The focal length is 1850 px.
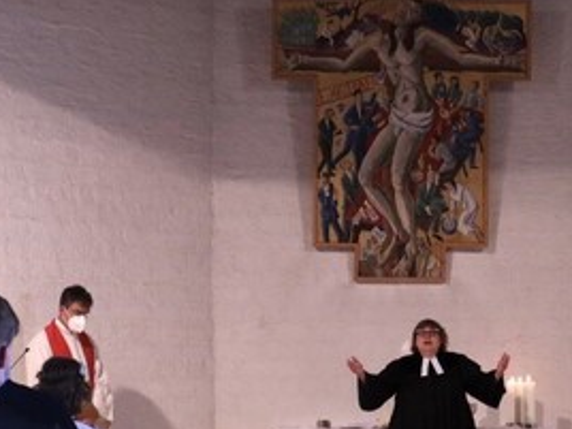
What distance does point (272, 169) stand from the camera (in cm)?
1375

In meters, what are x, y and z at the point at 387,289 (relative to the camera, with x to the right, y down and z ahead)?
(0.75, 0.55, 13.65)

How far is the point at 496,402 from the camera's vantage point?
1211 cm

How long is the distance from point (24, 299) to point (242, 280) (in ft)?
7.39

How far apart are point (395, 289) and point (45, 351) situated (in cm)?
320

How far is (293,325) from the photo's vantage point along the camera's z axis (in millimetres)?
13653

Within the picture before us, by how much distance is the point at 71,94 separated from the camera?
12366 mm

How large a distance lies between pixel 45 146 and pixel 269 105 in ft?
7.30

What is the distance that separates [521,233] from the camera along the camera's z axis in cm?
1370

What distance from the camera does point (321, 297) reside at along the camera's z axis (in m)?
13.7

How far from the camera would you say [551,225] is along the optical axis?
13.7m

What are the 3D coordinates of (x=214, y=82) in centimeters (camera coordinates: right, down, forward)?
(-52, -98, 1375)

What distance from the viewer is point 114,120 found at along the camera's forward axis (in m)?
12.8

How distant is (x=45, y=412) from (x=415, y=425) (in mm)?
7996

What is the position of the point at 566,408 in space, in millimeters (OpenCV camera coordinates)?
(2077, 1439, 13536)

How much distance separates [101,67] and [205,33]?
129 centimetres

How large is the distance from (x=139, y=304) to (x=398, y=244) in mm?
1969

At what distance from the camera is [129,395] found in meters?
12.9
